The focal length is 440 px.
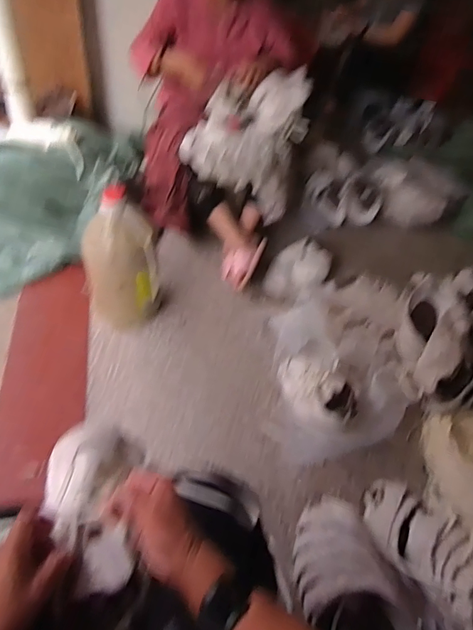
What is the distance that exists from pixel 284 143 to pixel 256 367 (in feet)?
2.29

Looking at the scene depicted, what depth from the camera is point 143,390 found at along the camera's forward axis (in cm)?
118.9

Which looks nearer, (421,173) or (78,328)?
(78,328)

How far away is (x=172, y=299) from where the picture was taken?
1365 millimetres

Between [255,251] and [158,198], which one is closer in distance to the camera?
[255,251]

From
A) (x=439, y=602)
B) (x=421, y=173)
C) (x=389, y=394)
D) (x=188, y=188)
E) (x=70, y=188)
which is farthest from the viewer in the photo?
(x=421, y=173)

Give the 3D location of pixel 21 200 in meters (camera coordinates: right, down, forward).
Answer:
(-0.737, -0.396, 1.479)

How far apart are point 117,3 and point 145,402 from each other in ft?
4.62

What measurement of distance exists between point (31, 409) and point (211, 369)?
48.1cm

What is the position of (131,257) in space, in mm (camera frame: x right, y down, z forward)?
(-267, -150, 1116)

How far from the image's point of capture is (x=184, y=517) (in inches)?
18.57

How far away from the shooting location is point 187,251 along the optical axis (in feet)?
5.08

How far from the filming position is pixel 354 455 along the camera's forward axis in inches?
43.04

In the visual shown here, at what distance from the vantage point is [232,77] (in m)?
1.36

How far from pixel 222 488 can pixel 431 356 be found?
74.7 centimetres

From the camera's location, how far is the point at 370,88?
7.091 feet

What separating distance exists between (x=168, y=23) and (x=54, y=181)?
0.66 metres

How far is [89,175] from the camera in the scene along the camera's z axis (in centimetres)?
148.6

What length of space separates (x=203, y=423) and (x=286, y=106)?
947 millimetres

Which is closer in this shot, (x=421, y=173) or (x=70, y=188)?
(x=70, y=188)

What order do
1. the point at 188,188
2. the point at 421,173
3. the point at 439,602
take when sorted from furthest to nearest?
the point at 421,173 → the point at 188,188 → the point at 439,602

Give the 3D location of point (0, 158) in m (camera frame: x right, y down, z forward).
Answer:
(-0.811, -0.539, 1.460)

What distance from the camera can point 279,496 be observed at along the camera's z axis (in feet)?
3.33
